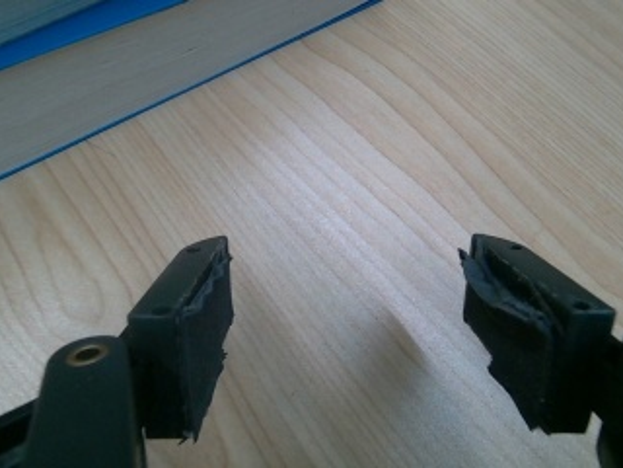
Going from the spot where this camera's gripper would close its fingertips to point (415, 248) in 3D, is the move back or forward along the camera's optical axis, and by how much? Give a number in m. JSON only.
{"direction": "forward", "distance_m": 0.020}

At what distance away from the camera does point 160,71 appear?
129 mm

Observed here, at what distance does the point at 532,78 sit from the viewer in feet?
0.576

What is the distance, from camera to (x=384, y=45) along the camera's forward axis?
0.556ft

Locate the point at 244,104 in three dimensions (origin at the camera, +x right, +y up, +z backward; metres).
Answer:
(-0.023, 0.044, -0.145)

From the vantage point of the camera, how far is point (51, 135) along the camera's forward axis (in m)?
0.120

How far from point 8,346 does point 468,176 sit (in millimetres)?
144

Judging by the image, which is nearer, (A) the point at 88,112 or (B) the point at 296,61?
(A) the point at 88,112

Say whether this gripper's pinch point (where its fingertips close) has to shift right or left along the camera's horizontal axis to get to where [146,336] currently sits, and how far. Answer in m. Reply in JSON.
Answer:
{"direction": "left", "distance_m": 0.035}

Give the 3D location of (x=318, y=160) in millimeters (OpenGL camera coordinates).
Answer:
(2, 24, -140)

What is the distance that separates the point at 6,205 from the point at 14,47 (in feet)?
0.140

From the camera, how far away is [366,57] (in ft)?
0.542

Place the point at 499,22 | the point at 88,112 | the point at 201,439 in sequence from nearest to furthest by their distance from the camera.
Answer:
the point at 201,439
the point at 88,112
the point at 499,22

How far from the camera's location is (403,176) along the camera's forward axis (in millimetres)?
144

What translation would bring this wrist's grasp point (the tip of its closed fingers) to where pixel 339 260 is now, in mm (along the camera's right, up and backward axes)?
(-1, -1, -14)

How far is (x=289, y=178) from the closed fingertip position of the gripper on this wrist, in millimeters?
38

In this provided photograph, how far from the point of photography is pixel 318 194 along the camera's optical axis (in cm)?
13.5

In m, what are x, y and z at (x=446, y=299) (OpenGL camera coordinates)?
(0.041, -0.020, -0.127)

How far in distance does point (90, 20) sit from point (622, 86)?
20.7 cm

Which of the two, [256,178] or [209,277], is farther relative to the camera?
[256,178]

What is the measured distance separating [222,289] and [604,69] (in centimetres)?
19.8

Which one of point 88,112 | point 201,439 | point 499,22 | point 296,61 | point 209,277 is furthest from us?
point 499,22

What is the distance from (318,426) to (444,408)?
3.5cm

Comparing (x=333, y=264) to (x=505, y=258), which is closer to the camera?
(x=505, y=258)

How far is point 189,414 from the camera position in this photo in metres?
0.067

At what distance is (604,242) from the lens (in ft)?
0.477
